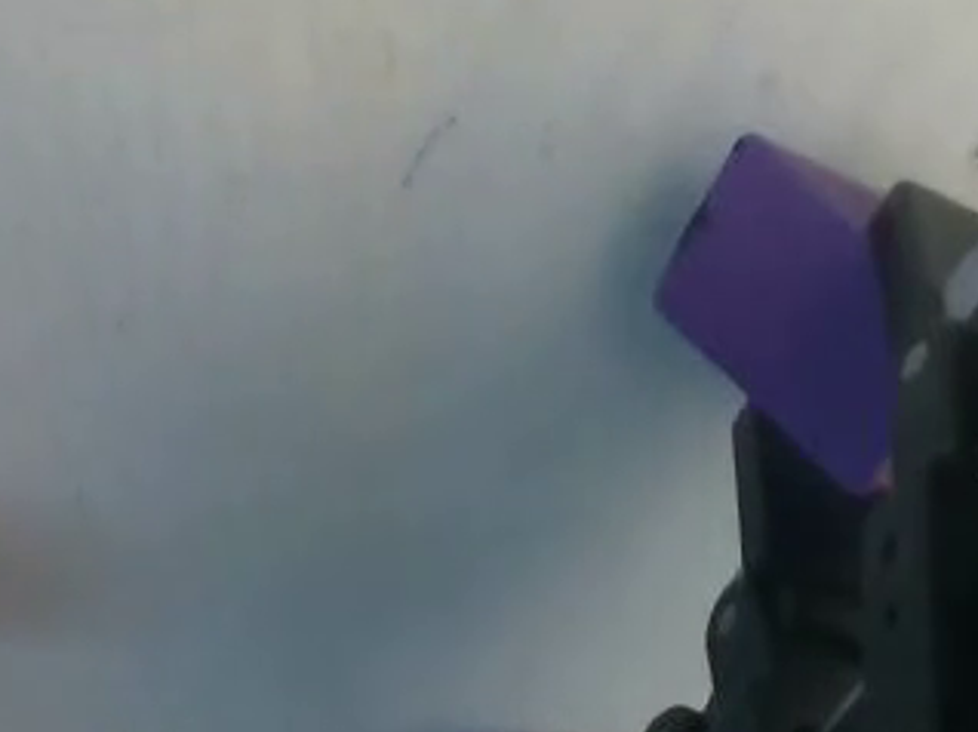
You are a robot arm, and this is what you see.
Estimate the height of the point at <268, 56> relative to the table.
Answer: 0.0 cm
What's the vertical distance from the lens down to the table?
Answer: 25.9 cm
